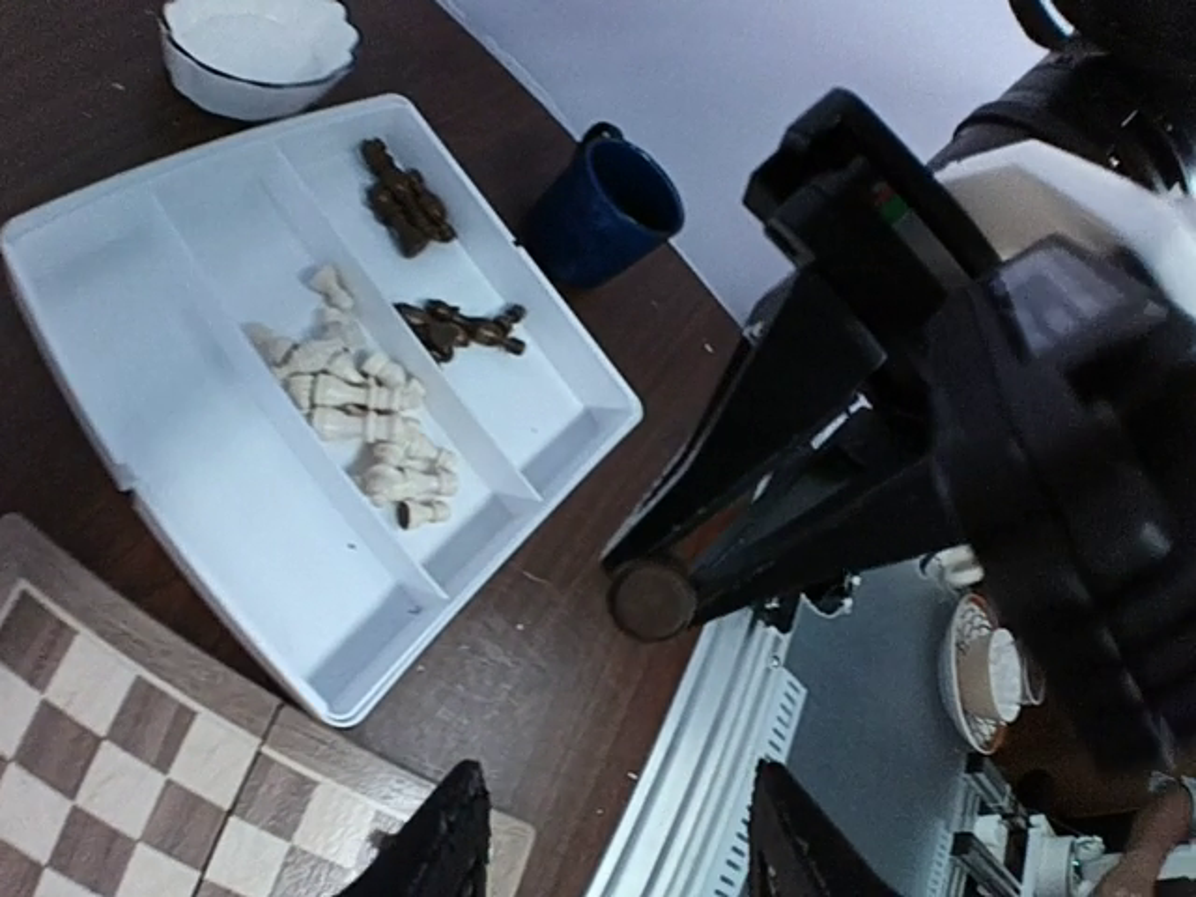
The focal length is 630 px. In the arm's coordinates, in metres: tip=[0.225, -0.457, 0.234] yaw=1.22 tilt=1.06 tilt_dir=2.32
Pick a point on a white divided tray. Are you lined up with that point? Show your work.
White divided tray: pixel (139, 271)
Going straight down, the gripper lands at: (326, 752)
Offset right in the picture ≈ -0.148 m
Offset up in the picture ≈ 0.206 m
Picture right, in the arm's axes = (cos(yaw), sin(yaw)) = (cos(1.22), sin(1.22)) = (0.344, 0.939)
Picture up, in the arm's axes = (-sin(yaw), cos(yaw)) = (-0.939, 0.344)
Move = offset right × picture right + offset up × picture up = -0.148 × (0.344, 0.939) + 0.206 × (-0.939, 0.344) = (-0.244, -0.068) m
New position = tip + move = (0.225, -0.457) + (-0.244, -0.068) = (-0.019, -0.525) m
Distance to move = √((-0.244)² + (-0.068)²) = 0.253 m
Lined up (within 0.02 m)? 0.253 ≥ 0.02, so no
